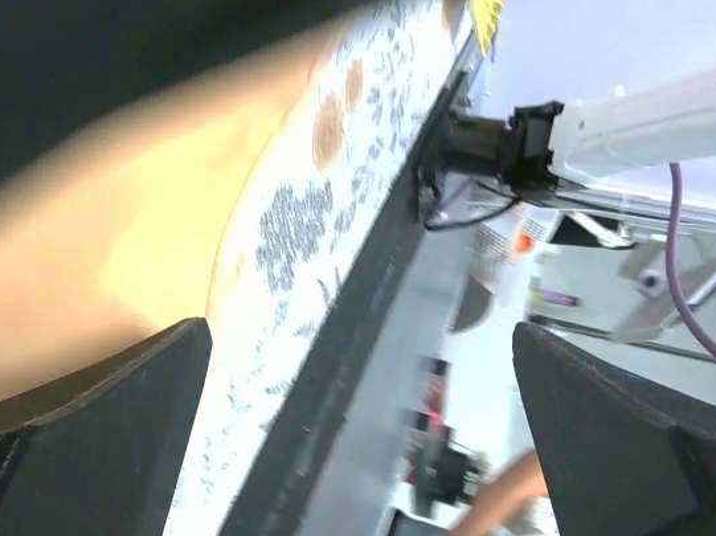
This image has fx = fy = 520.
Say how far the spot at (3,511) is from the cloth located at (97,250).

0.090 meters.

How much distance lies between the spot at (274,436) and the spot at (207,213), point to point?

0.158 meters.

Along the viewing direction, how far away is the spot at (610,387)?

0.093 meters.

